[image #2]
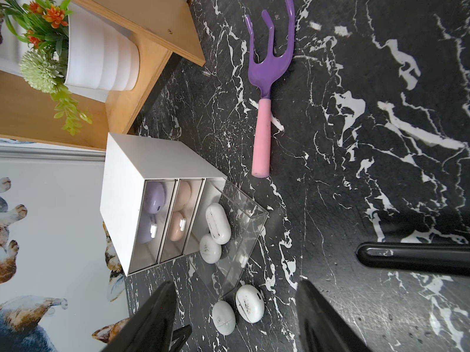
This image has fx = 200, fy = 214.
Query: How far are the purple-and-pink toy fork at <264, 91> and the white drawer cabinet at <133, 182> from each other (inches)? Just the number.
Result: 8.6
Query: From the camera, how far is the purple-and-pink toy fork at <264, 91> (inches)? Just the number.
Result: 11.2
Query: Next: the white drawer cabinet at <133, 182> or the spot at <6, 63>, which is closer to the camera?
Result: white drawer cabinet at <133, 182>
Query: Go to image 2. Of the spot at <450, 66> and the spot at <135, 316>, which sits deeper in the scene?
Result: spot at <450, 66>
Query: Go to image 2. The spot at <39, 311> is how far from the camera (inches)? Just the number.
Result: 24.0
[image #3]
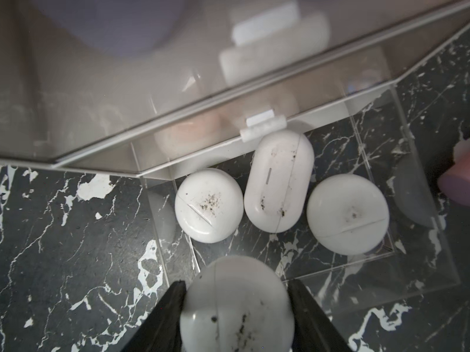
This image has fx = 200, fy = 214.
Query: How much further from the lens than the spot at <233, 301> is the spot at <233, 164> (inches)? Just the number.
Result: 3.4
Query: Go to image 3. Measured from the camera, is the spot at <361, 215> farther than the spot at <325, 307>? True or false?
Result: false
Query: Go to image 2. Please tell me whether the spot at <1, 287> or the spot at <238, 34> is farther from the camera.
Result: spot at <1, 287>
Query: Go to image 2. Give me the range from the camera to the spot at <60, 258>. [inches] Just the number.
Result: 26.9
